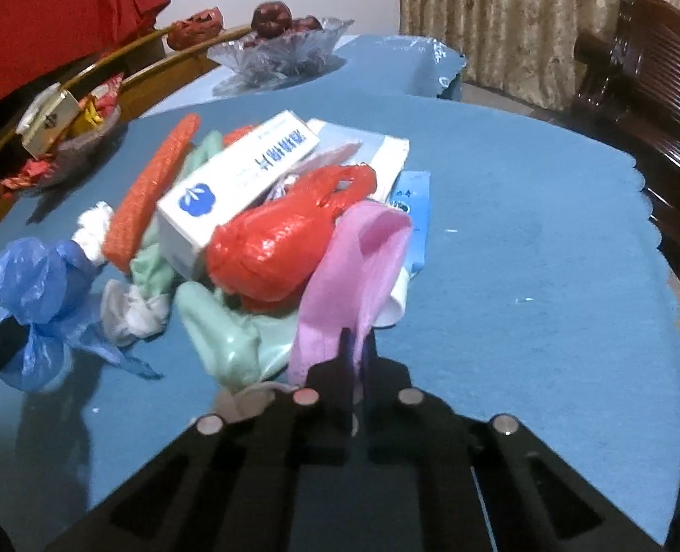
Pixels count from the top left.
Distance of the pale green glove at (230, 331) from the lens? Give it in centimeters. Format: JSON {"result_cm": 12.8}
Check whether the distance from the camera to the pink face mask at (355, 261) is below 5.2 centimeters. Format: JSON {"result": false}
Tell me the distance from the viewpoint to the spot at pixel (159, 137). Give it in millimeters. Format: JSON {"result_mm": 362}
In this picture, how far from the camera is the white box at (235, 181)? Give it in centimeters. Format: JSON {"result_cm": 13.6}
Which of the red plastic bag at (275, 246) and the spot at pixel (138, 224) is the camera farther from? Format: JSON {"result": "spot at pixel (138, 224)"}
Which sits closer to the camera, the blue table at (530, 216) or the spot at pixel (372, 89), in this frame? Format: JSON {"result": "blue table at (530, 216)"}
